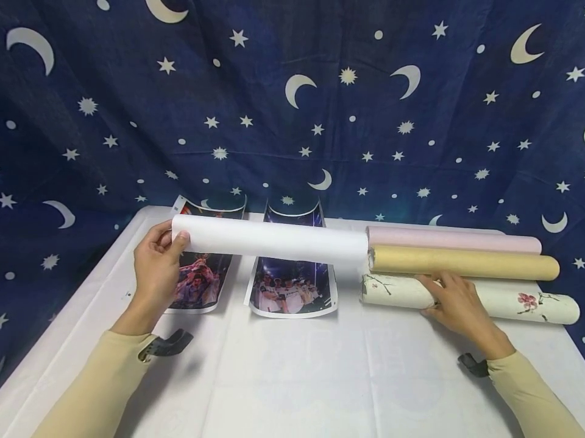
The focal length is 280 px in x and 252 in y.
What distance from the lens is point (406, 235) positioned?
0.639 metres

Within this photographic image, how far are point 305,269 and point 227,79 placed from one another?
0.456 m

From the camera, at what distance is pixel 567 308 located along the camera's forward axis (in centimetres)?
50.4

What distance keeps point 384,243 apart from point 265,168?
0.345m

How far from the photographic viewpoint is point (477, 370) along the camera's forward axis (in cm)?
43.4

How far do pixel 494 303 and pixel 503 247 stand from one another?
0.540ft

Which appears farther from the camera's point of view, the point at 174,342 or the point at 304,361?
the point at 304,361

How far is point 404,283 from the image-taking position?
540mm

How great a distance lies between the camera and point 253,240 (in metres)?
0.547

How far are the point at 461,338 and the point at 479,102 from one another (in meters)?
0.527

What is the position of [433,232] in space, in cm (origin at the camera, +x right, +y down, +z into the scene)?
(33.7, 3.6, 64.8)

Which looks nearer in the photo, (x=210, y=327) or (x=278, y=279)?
(x=210, y=327)

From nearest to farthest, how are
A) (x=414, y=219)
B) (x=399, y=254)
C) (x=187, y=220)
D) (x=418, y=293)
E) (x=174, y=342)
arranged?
(x=174, y=342)
(x=187, y=220)
(x=418, y=293)
(x=399, y=254)
(x=414, y=219)

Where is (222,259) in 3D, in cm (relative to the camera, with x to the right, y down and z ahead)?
(-14.7, 9.8, 63.3)

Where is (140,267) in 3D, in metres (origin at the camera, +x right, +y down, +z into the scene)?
(-0.214, 0.077, 0.436)

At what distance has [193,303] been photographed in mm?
594

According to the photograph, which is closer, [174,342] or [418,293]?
[174,342]

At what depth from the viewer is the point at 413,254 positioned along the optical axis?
23.66 inches

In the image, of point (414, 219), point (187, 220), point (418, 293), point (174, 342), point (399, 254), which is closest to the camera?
point (174, 342)

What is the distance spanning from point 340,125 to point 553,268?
0.595 meters

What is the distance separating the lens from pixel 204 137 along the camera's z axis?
2.103 feet

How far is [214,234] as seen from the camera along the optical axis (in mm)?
508

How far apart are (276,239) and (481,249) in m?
0.460
